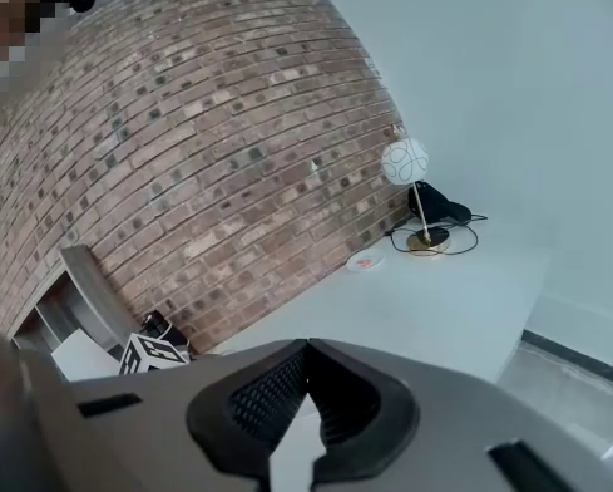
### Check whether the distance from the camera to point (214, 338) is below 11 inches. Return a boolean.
False

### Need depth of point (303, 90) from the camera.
About 23.6 inches

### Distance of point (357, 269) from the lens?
About 26.4 inches

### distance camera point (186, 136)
About 19.8 inches

